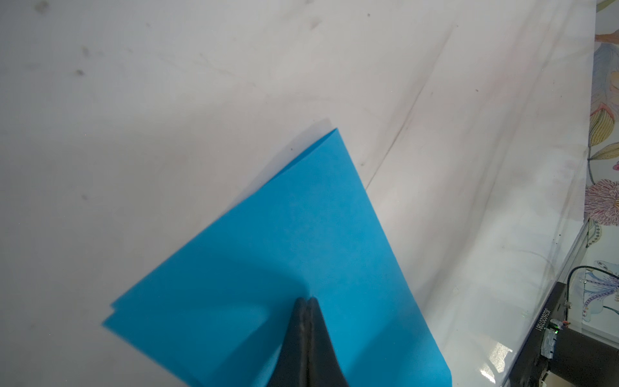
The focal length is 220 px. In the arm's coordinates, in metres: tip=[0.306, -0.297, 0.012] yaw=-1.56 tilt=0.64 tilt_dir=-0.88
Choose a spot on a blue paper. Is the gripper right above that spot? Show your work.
Blue paper: pixel (299, 242)
Spot straight below the gripper: (300, 308)
Offset right in the picture ≈ -0.001 m
Offset up in the picture ≈ 0.028 m
Picture right, in the arm's axes = (cos(yaw), sin(yaw)) = (cos(-1.56), sin(-1.56)) = (0.011, -1.000)
Picture up, in the arm's axes = (-sin(yaw), cos(yaw)) = (1.000, 0.011)
Move = offset right × picture right + offset up × picture up = -0.001 × (0.011, -1.000) + 0.028 × (1.000, 0.011) = (0.028, 0.001) m
Target = tip + move = (0.306, -0.297) + (0.028, 0.001) = (0.334, -0.296) m
Length of the move = √(0.028² + 0.001²) = 0.028 m
Lined up (within 0.02 m)? 0.028 ≥ 0.02, so no
